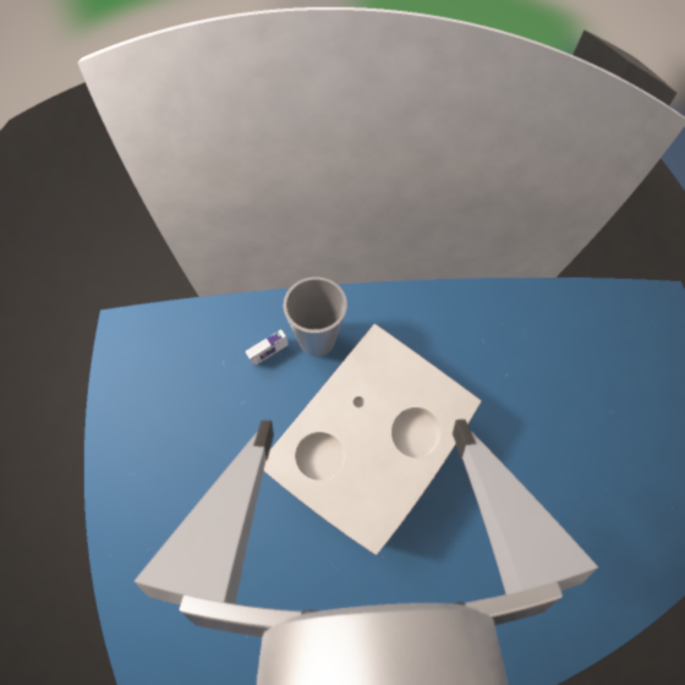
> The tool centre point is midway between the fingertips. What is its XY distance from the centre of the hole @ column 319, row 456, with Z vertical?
0.024 m
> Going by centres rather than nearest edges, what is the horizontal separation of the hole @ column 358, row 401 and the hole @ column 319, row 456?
0.066 m
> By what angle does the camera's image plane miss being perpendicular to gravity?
22°
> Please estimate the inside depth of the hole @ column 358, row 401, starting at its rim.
0.009 m
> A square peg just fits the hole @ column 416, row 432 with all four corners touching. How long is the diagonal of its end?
0.051 m
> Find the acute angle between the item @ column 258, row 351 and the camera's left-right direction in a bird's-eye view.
35°
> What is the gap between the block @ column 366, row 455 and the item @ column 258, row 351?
0.081 m
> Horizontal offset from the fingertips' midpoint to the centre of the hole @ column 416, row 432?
0.074 m
